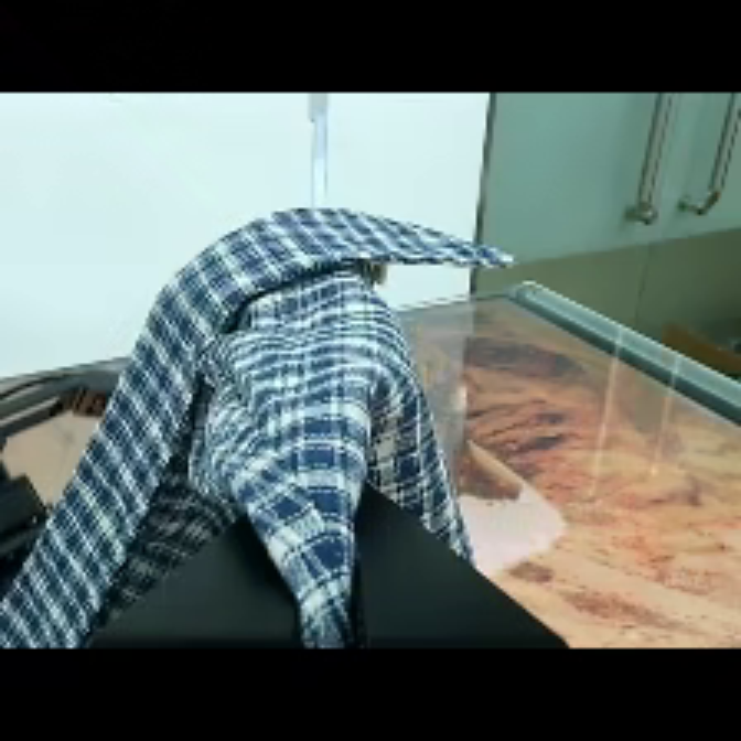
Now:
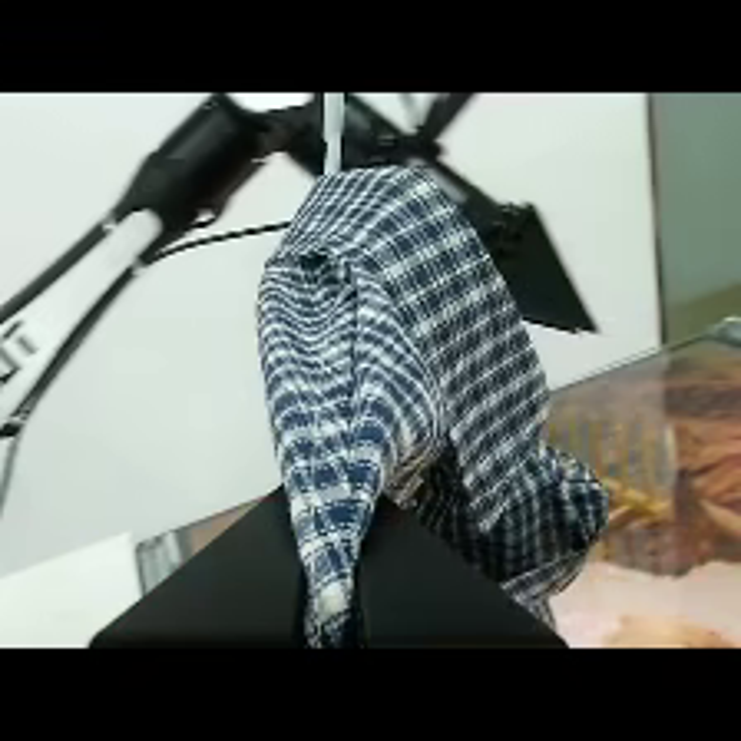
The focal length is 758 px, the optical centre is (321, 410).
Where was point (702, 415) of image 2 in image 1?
[487, 365]
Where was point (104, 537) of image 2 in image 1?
out of view
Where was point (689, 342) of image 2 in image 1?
[491, 298]
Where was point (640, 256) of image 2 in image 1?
[460, 206]
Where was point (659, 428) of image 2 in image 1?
[451, 372]
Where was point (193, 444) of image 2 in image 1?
out of view
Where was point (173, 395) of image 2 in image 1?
out of view
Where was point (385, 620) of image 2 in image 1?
on the gripper
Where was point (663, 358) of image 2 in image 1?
[464, 310]
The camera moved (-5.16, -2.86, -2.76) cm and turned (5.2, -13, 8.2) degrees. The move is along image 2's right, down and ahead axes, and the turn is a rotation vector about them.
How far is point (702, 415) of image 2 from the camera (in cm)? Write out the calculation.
Match in image 1: (487, 365)
Lens distortion: small
Corrected for the turn = (487, 365) rotated by (-5.2, 13, -8.2) degrees = (675, 395)
Shift in x = 675 − 702 = -27 px
Pixels from centre = 675 − 321 = 354 px
Depth = (focal length × move right − pixels from centre × move ahead) / shift = (758 × (-5.16) − 354 × (-2.76)) / (-27) = (-3911.28 − (-977.04)) / (-27) = -2934.24 / (-27) = 108.7 cm
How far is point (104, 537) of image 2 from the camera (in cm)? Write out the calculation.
Match in image 1: out of view, so can't triangulate
Depth by eye ≈ 112.7 cm
